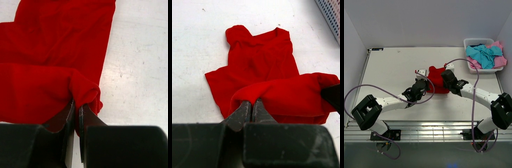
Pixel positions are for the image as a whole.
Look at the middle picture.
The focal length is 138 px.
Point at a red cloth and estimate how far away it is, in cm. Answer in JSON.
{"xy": [262, 59], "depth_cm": 31.6}
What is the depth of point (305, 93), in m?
0.193
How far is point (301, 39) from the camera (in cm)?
39.6
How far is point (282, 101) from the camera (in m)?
0.164
